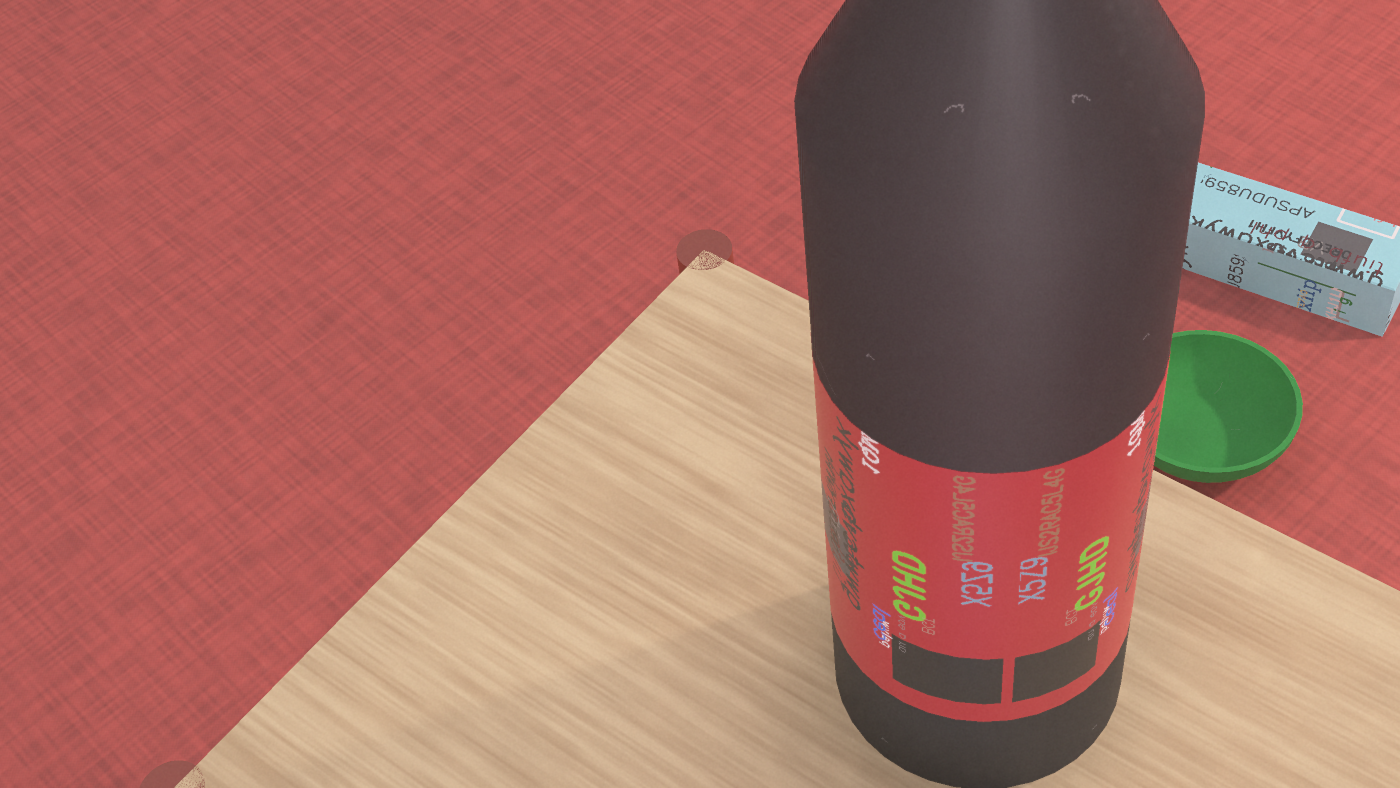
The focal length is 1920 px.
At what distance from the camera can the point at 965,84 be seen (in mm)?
378

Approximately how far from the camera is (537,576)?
63.0cm

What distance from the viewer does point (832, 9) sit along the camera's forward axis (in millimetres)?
1267

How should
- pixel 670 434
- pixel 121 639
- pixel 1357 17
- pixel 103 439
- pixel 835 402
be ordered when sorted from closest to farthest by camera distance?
pixel 835 402 < pixel 670 434 < pixel 121 639 < pixel 103 439 < pixel 1357 17

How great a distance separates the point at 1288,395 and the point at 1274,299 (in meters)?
0.091

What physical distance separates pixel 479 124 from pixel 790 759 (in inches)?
28.63

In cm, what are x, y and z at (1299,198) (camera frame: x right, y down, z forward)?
(33.4, -10.9, 106.8)

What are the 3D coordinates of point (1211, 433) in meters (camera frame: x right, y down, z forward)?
(0.270, 0.021, 1.014)

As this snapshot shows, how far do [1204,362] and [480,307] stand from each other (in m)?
0.412

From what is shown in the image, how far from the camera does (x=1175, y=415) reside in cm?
102.3

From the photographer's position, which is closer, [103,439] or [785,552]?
[785,552]

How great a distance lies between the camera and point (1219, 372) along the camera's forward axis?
1029mm

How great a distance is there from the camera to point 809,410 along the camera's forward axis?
66.4 cm

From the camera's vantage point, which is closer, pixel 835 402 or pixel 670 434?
pixel 835 402

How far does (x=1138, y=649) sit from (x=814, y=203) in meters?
0.238

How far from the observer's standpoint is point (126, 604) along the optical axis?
1.013m

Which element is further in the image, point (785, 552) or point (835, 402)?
point (785, 552)

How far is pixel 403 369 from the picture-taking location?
43.32 inches

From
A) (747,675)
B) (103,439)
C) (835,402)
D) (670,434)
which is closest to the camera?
(835,402)

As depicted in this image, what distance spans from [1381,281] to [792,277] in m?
0.324

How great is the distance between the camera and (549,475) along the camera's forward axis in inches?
25.84

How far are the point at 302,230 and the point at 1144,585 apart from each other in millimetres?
710

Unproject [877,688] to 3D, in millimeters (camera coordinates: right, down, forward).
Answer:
(51, 84, 549)
